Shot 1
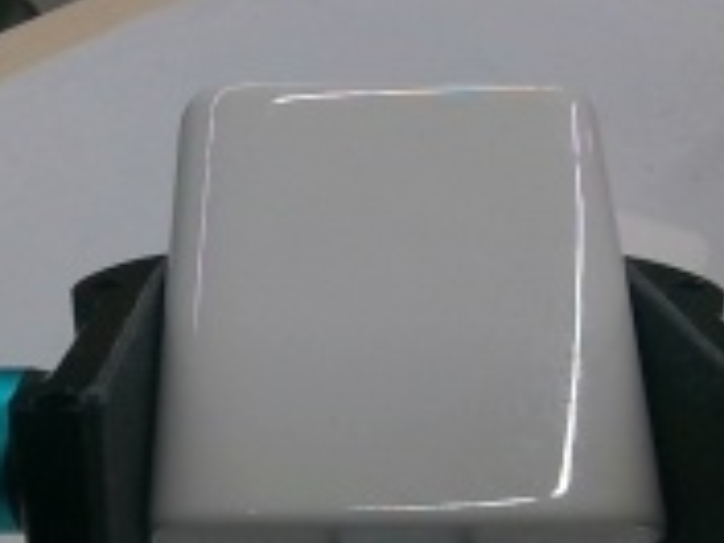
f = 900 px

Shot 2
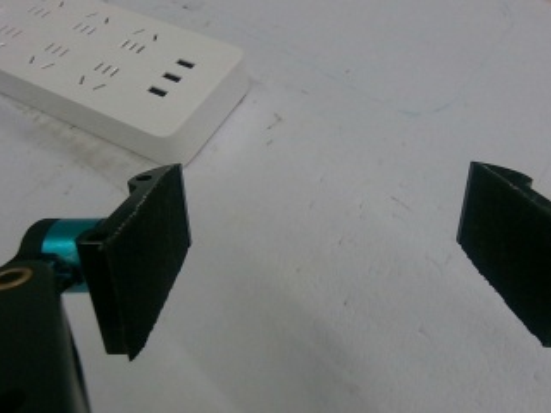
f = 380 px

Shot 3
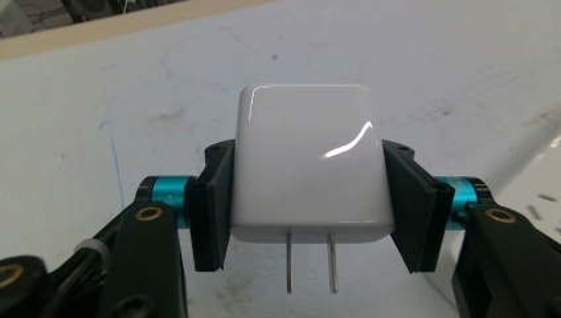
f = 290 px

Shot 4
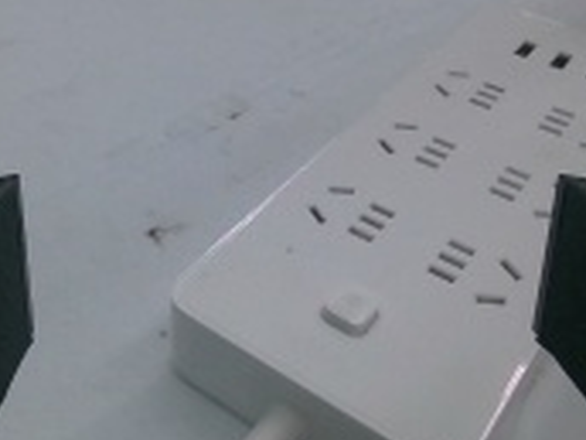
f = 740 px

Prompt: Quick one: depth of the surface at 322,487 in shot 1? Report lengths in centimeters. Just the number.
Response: 7.9

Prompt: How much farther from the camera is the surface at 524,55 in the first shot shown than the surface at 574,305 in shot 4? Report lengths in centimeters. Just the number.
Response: 35.4

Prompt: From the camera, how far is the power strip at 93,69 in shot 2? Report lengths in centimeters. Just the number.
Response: 23.6

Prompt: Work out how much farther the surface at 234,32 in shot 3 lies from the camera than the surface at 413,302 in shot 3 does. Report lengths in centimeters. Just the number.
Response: 13.6

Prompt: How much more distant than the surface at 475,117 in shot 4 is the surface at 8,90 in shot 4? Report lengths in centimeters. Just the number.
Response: 5.0

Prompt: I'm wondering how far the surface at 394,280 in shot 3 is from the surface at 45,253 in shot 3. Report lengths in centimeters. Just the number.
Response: 19.1

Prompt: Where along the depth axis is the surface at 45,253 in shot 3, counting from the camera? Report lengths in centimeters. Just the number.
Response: 15.7

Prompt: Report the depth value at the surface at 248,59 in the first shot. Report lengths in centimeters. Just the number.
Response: 45.5

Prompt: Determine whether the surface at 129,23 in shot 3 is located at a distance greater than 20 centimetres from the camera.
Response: Yes

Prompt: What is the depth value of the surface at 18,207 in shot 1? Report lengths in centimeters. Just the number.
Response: 35.9

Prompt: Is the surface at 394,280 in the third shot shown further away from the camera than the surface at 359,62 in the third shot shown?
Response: No

